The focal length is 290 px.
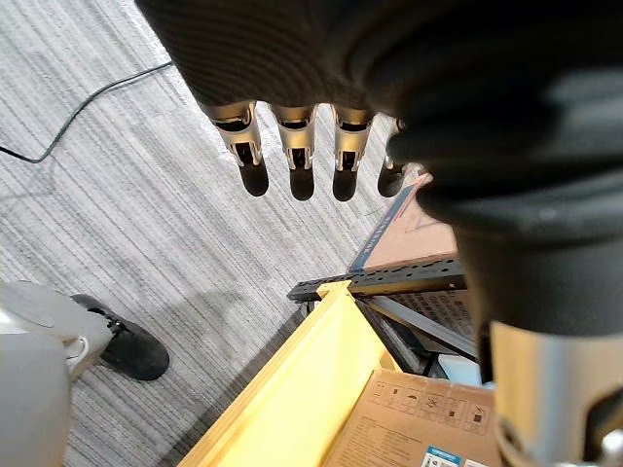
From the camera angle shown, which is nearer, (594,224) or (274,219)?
(594,224)

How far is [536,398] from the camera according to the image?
0.183ft

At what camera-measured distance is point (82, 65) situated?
20.50 inches

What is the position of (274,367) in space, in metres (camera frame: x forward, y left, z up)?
(0.447, 0.069, -0.189)

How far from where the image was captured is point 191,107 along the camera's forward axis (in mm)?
609

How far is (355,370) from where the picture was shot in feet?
1.615

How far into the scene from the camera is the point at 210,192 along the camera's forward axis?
2.013ft

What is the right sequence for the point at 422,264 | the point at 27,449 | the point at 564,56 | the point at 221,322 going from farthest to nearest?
the point at 221,322, the point at 422,264, the point at 27,449, the point at 564,56

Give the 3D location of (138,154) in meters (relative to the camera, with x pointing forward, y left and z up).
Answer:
(0.552, 0.343, 0.169)

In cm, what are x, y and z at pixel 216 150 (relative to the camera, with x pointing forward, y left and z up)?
(62.3, 22.1, 19.9)

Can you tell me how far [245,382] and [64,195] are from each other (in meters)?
0.475

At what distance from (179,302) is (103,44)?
19.99 inches

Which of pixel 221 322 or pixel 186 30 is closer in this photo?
pixel 186 30

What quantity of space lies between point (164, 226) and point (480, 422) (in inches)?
22.83

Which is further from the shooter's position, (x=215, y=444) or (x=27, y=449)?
(x=215, y=444)

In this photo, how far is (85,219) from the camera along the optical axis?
0.503 metres

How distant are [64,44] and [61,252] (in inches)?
14.64

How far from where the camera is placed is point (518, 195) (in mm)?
47

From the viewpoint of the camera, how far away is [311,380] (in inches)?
17.52

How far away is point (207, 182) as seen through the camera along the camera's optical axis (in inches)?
24.08

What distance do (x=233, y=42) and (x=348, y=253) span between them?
2.505 ft

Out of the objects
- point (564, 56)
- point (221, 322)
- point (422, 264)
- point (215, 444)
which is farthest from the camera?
point (221, 322)

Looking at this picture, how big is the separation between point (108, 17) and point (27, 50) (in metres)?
0.157
